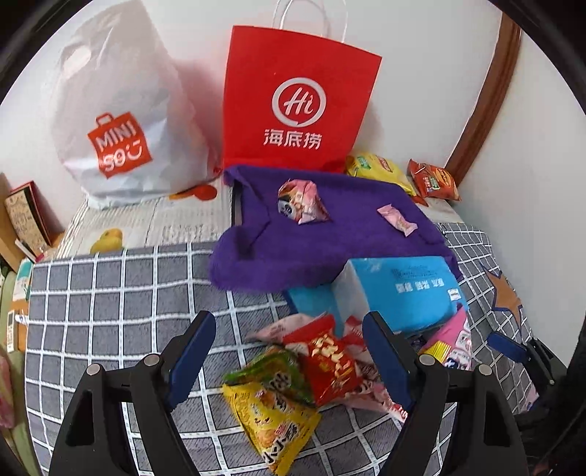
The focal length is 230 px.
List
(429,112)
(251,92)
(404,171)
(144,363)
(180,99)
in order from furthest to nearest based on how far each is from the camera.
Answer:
1. (404,171)
2. (429,112)
3. (251,92)
4. (180,99)
5. (144,363)

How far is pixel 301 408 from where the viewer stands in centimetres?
14.8

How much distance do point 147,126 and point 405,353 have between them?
341 millimetres

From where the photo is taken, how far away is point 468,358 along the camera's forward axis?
0.14 m

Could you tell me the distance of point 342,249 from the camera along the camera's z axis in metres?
0.30

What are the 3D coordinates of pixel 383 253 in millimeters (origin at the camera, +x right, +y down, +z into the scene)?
(140, -2, 312)

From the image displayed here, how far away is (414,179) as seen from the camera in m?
0.54

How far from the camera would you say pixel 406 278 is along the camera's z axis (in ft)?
0.70

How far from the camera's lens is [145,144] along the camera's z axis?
23.3 cm

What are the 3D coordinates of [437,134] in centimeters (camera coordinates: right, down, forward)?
(43.2, -34.8, 47.8)

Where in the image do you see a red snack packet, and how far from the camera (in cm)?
[331, 366], 15.0 cm

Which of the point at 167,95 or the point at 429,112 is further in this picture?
the point at 429,112

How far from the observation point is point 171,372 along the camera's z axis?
0.06 meters

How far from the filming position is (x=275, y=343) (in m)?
0.16

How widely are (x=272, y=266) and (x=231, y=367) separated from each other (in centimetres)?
10.6

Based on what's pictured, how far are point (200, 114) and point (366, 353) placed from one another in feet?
1.50

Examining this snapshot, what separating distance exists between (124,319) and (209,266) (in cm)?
11.7

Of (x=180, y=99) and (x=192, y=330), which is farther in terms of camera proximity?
(x=180, y=99)
